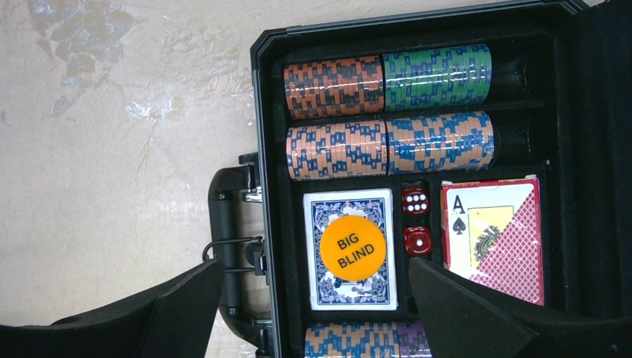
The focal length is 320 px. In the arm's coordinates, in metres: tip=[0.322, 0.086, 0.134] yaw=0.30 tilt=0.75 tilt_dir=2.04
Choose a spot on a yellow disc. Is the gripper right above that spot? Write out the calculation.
Yellow disc: at (352, 242)
Spot straight below the gripper: (336, 231)
Error right in the image ~ 0.012 m
Error up in the image ~ -0.008 m
Image right, in the arm's axes = (cos(yaw), sin(yaw)) = (cos(0.30), sin(0.30)) = (0.955, 0.296)
Image up, in the arm's axes = (-sin(yaw), cos(yaw)) = (-0.296, 0.955)
Move = error right * image right + error up * image up = 0.012 * (0.955, 0.296) + (-0.008) * (-0.296, 0.955) = (0.014, -0.004) m
Goal = tip + move = (0.322, 0.086) + (0.014, -0.004) = (0.336, 0.082) m
Length of the move = sqrt(0.014**2 + (-0.004)**2) = 0.015 m
Lined up (within 0.02 m)? 0.015 < 0.02, so yes
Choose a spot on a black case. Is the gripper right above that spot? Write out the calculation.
Black case: at (558, 41)
Spot straight below the gripper: (336, 231)
Error right in the image ~ 0.146 m
Error up in the image ~ 0.127 m
Image right, in the arm's axes = (cos(yaw), sin(yaw)) = (cos(0.30), sin(0.30)) = (0.955, 0.296)
Image up, in the arm's axes = (-sin(yaw), cos(yaw)) = (-0.296, 0.955)
Move = error right * image right + error up * image up = 0.146 * (0.955, 0.296) + 0.127 * (-0.296, 0.955) = (0.102, 0.165) m
Goal = tip + move = (0.322, 0.086) + (0.102, 0.165) = (0.424, 0.251) m
Length of the move = sqrt(0.102**2 + 0.165**2) = 0.194 m
Lined up (within 0.02 m)? 0.194 >= 0.02, so no
